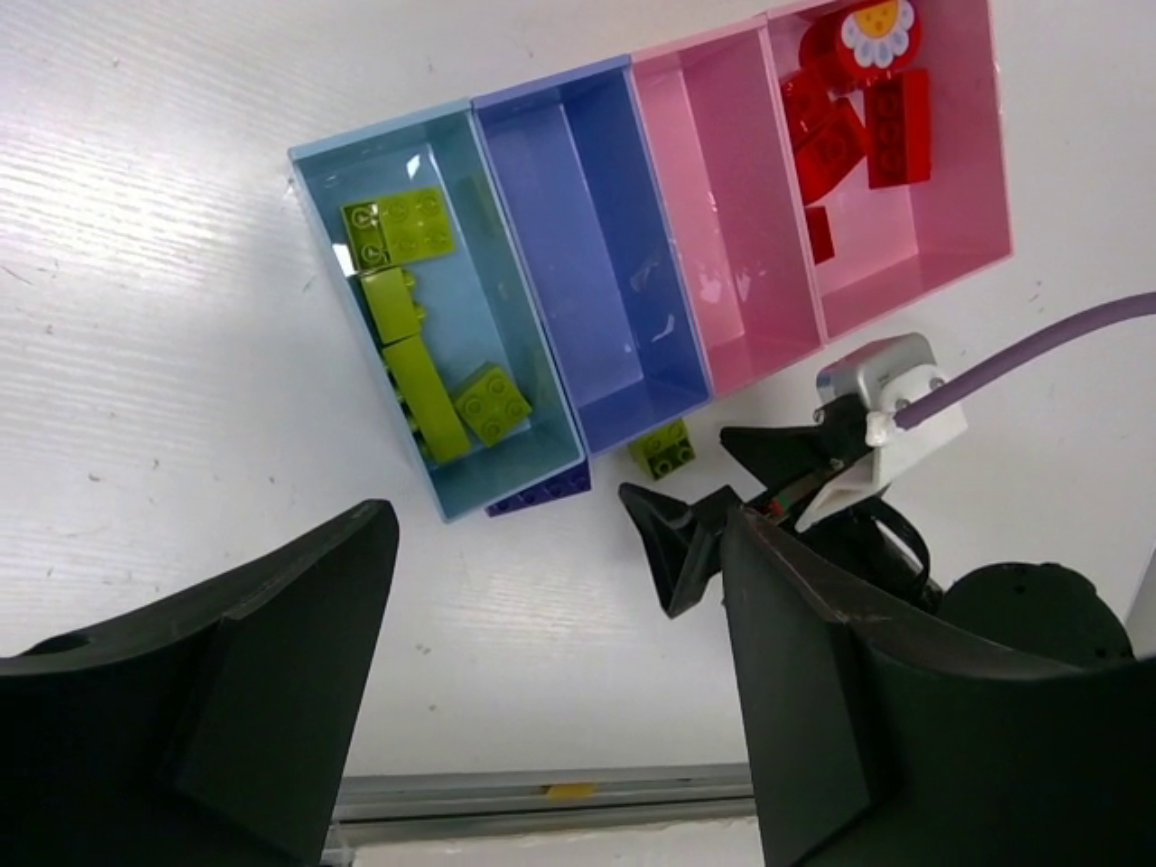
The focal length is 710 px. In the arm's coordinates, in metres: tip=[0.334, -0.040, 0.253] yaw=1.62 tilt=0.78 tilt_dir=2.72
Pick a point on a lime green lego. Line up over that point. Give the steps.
Lime green lego: at (492, 405)
Where the gripper would land: (395, 397)
Error right in the picture ≈ 0.054 m
Error up in the picture ≈ -0.012 m
Picture right, in the arm's axes = (cos(yaw), sin(yaw)) = (cos(1.62), sin(1.62)) = (-0.049, 0.999)
Picture up, in the arm's axes = (-sin(yaw), cos(yaw)) = (-0.999, -0.049)
Move = error right · picture right + error up · picture up = 0.054 · (-0.049, 0.999) + (-0.012) · (-0.999, -0.049) = (0.009, 0.055) m
Goal = tip + move = (0.334, -0.040) + (0.009, 0.055) = (0.343, 0.015) m
Length of the move = √(0.009² + 0.055²) = 0.056 m
Lined up already (within 0.02 m)? 0.056 ≥ 0.02, so no
